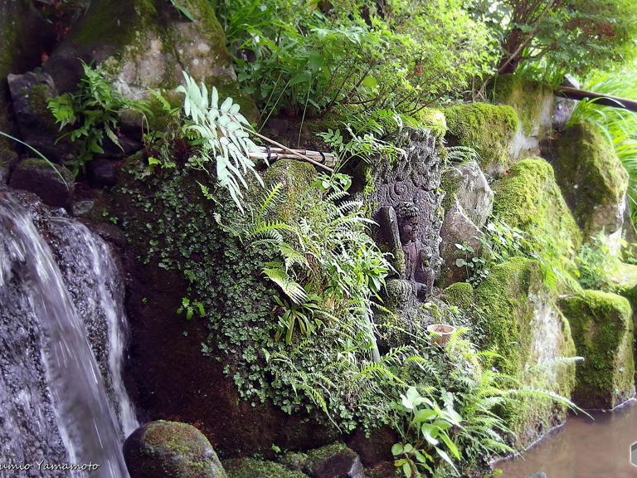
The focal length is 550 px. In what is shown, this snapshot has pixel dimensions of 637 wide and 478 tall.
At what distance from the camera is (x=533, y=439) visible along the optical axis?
4094mm

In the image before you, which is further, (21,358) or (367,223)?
(367,223)

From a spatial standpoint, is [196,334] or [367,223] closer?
[196,334]

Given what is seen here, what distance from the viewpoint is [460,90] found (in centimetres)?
586

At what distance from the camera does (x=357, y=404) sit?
10.9ft

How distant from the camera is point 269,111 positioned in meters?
3.93

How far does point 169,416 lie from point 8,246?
128cm

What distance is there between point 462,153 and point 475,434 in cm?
257

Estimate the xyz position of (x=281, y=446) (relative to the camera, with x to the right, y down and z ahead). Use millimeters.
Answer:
(-207, 1180, 3147)

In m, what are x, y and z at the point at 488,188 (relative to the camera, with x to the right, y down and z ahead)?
(1.59, -0.47, 5.06)

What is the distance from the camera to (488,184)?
17.0ft

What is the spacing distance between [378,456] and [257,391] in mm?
842

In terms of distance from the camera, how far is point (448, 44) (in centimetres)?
419

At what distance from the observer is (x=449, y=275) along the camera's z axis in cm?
463

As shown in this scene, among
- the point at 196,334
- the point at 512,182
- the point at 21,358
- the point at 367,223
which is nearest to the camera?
the point at 21,358

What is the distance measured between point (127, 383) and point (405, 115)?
8.66 feet

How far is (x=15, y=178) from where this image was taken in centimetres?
334

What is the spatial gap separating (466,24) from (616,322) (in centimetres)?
296

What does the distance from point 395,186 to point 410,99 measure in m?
0.70

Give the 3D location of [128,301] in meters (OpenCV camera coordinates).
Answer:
(-1.11, 0.37, 3.32)

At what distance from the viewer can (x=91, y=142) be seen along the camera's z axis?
340 centimetres

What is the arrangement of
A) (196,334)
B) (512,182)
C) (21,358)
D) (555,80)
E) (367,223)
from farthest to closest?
(555,80) > (512,182) > (367,223) > (196,334) > (21,358)

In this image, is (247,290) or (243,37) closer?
(247,290)
